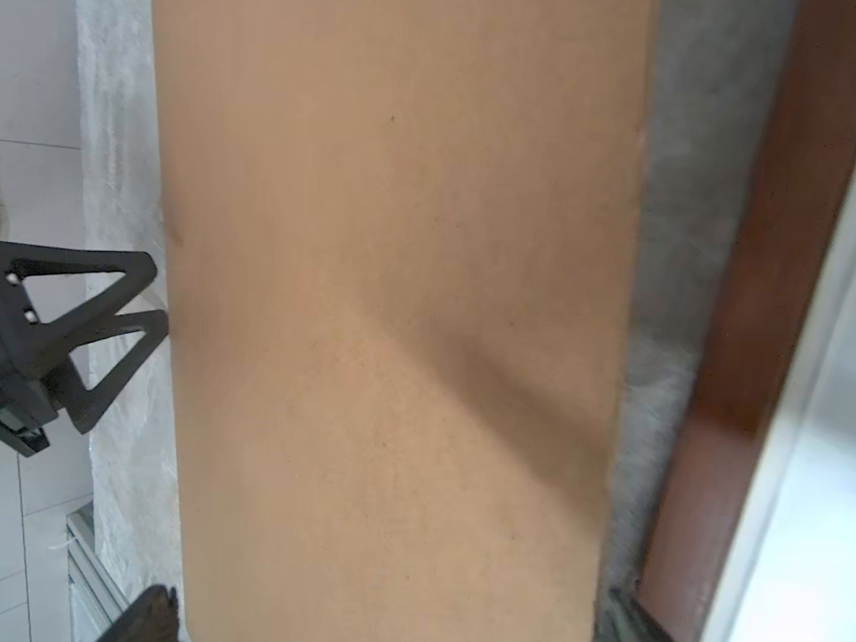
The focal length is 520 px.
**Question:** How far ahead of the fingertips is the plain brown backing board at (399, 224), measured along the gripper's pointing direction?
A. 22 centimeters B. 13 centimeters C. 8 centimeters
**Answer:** C

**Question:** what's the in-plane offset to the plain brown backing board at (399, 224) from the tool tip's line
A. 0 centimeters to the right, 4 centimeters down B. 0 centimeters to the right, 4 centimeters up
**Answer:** B

